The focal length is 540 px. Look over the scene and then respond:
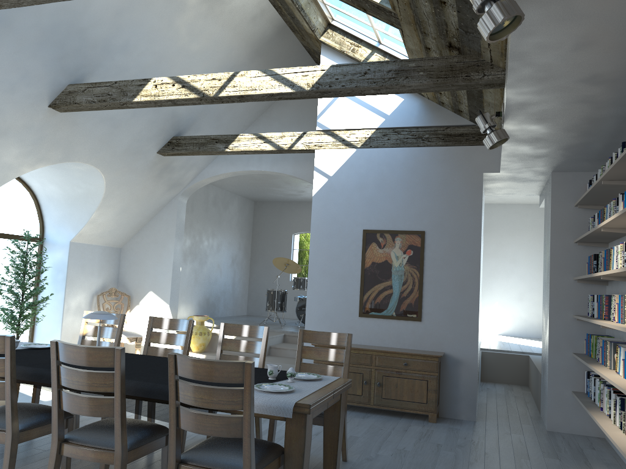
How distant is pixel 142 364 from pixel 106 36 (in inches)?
136

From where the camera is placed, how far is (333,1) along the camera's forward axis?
6.20 meters

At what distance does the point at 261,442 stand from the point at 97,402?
0.90 meters

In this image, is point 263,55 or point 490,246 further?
point 490,246

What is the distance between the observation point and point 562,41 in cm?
291

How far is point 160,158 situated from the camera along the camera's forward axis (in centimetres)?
777

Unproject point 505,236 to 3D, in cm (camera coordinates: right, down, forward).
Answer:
(432, 3, 1213)

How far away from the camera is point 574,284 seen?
577 centimetres

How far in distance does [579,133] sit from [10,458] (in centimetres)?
469

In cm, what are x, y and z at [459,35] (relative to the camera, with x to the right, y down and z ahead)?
(114, -155, 421)

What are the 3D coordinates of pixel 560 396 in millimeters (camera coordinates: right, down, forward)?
(2601, 1707, 5702)

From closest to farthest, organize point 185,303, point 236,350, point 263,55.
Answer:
1. point 236,350
2. point 263,55
3. point 185,303

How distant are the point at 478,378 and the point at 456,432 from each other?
187cm

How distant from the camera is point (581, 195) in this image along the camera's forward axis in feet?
19.2

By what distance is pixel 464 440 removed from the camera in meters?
5.14

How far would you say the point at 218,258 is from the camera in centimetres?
1237

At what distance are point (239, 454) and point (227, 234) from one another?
1015cm

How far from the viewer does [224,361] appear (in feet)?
8.58

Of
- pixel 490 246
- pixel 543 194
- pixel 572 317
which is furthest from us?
pixel 490 246

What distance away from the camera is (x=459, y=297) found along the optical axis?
612cm

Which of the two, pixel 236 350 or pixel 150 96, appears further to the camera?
pixel 150 96

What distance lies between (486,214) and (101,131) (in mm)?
8721

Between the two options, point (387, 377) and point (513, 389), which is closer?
point (387, 377)
